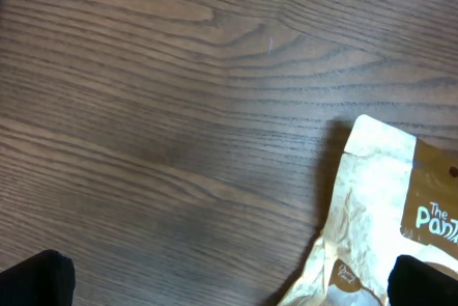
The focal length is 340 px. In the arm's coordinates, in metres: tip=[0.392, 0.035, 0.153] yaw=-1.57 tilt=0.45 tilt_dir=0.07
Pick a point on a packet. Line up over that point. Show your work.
Packet: pixel (420, 206)
Spot straight below the gripper: (232, 195)
Offset right in the picture ~ 0.115 m
Offset up in the picture ~ 0.001 m
Picture right, in the arm's axes = (cos(yaw), sin(yaw)) = (cos(-1.57), sin(-1.57)) = (0.001, -1.000)
Picture up, in the arm's axes = (-sin(yaw), cos(yaw)) = (1.000, 0.001)
Move = offset right * picture right + offset up * picture up = 0.115 * (0.001, -1.000) + 0.001 * (1.000, 0.001) = (0.001, -0.115) m
Goal = tip + move = (0.392, 0.035) + (0.001, -0.115) = (0.393, -0.080) m
Distance to move = sqrt(0.001**2 + (-0.115)**2) = 0.115 m
Lined up before the move (within 0.02 m)? 0.115 >= 0.02, so no
